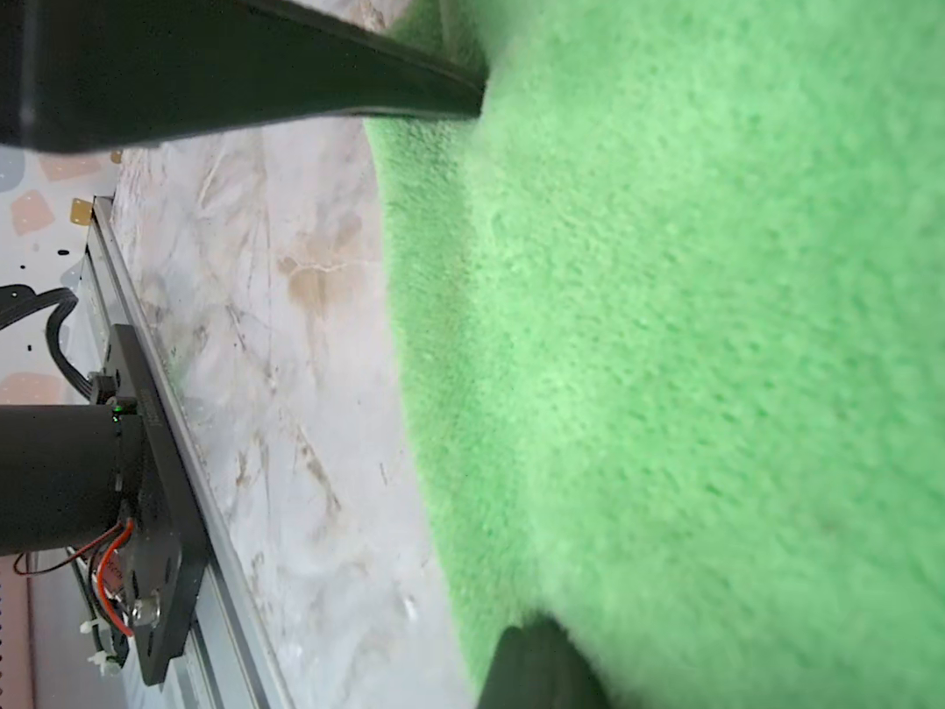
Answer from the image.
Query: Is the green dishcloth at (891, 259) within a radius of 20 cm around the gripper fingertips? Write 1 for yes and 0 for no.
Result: 1
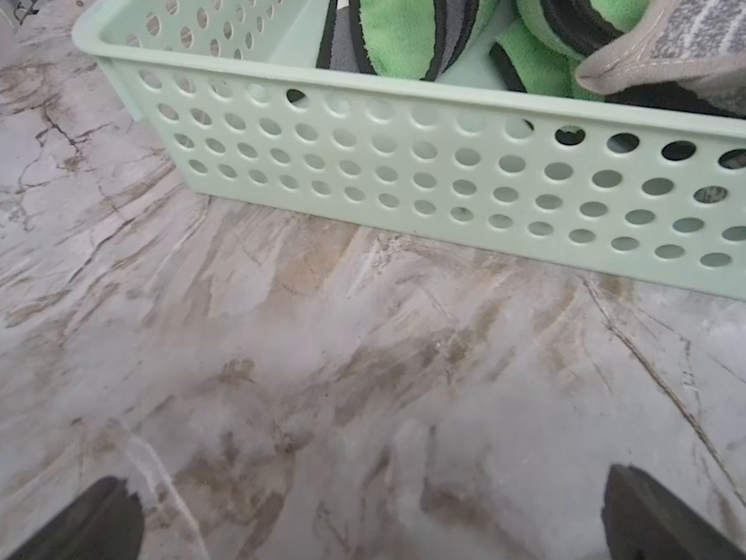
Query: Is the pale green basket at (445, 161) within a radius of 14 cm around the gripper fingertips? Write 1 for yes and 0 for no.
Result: 1
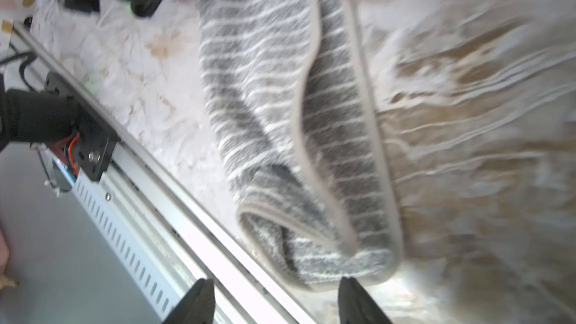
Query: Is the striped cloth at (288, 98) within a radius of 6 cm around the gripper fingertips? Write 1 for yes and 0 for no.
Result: 0
